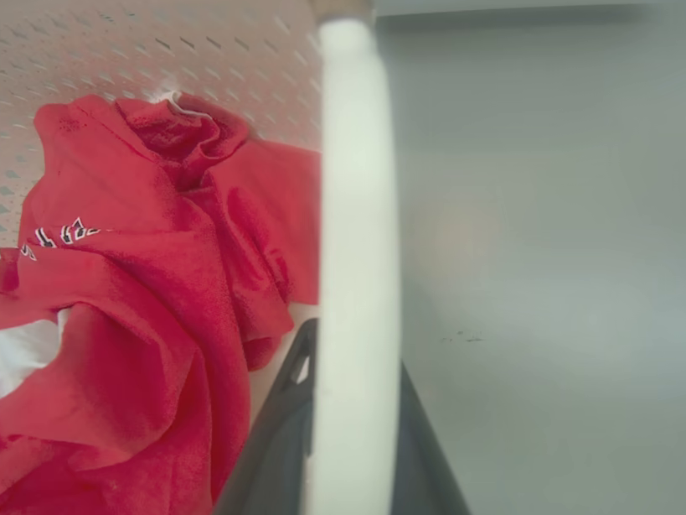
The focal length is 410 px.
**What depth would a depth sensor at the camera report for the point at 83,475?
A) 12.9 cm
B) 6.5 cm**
A

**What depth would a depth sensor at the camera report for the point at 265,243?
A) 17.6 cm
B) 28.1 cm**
A

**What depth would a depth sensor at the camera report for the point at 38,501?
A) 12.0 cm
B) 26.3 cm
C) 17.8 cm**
A

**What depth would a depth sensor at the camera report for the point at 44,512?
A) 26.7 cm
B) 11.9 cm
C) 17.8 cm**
B

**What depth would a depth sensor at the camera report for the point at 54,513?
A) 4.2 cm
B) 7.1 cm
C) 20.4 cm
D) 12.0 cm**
D

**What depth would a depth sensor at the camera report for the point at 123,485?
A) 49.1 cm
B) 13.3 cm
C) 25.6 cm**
B

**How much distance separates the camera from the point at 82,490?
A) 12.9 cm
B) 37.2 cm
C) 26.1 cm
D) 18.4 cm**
A

